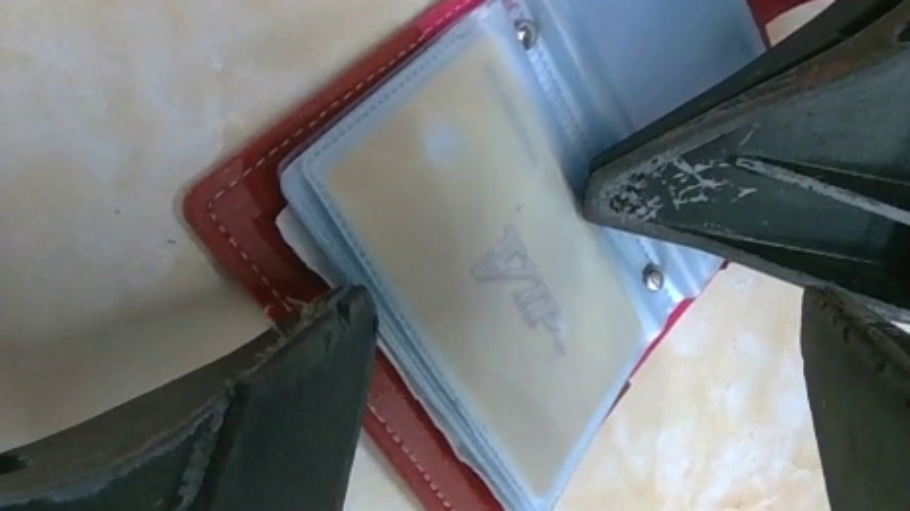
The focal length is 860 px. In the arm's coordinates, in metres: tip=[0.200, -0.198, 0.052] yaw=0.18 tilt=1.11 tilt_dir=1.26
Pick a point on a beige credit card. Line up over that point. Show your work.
Beige credit card: at (451, 196)
Spot straight below the gripper: (469, 295)
Error right in the image ≈ -0.004 m
Error up in the image ≈ 0.020 m
Image right, in the arm's axes = (cos(yaw), sin(yaw)) = (cos(0.18), sin(0.18)) = (0.984, 0.179)
Image up, in the arm's axes = (-sin(yaw), cos(yaw)) = (-0.179, 0.984)
Move = error right × image right + error up × image up = -0.004 × (0.984, 0.179) + 0.020 × (-0.179, 0.984) = (-0.008, 0.019) m
Target = tip + move = (0.200, -0.198) + (-0.008, 0.019) = (0.192, -0.179) m
Length of the move = √((-0.008)² + 0.019²) = 0.021 m
Lined up already (within 0.02 m)? 0.021 ≥ 0.02, so no
